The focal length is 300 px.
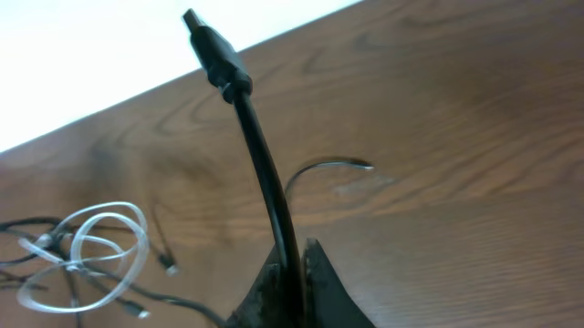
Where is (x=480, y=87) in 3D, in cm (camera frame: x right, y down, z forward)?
(25.1, -9.8, 38.5)

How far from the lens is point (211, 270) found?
47.3 centimetres

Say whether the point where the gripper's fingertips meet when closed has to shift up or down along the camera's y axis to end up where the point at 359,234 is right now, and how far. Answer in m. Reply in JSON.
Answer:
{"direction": "down", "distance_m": 0.062}

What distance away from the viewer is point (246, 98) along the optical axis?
0.379ft

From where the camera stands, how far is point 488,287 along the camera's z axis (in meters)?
0.328

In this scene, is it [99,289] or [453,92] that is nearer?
[453,92]

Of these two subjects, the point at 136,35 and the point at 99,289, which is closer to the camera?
the point at 136,35

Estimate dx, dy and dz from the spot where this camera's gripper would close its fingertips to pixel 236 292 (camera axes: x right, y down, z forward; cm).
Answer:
(-7.9, 16.2, 35.1)

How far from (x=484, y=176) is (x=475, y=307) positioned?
15.1 centimetres

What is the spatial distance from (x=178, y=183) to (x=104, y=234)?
20.1cm

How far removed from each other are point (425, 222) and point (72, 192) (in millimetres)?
726

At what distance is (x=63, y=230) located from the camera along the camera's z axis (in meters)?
0.640

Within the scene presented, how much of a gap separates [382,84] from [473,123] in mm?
133

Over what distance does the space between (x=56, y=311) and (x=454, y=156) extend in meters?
0.775

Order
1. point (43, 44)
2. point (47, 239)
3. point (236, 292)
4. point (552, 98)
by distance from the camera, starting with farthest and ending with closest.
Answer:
1. point (47, 239)
2. point (43, 44)
3. point (236, 292)
4. point (552, 98)

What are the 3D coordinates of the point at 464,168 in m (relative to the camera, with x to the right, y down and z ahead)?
(0.219, 0.007, 0.369)

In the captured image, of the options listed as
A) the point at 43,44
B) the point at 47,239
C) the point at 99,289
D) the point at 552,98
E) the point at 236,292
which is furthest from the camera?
the point at 47,239

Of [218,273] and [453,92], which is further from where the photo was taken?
[218,273]

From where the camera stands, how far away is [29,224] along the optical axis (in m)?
0.699

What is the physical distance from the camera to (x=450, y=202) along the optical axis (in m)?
0.365

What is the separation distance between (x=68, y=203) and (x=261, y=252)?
19.81 inches

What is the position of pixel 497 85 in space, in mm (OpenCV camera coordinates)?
(268, -100, 378)

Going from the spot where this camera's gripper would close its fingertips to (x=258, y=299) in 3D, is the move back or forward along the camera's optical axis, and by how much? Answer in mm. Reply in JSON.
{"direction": "back", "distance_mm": 34}

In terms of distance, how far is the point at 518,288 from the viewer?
31.8cm

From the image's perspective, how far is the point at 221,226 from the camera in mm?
487

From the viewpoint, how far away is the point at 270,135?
1.624ft

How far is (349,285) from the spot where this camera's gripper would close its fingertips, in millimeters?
327
